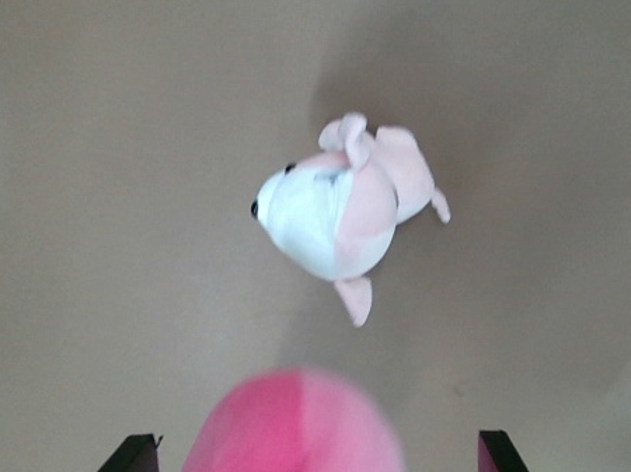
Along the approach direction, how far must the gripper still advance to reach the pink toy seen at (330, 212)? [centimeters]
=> Approx. 24.9cm.
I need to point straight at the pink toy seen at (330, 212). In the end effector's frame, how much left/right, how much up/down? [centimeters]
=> Left: 0.4cm; up: 5.4cm.
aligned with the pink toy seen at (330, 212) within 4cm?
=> No.
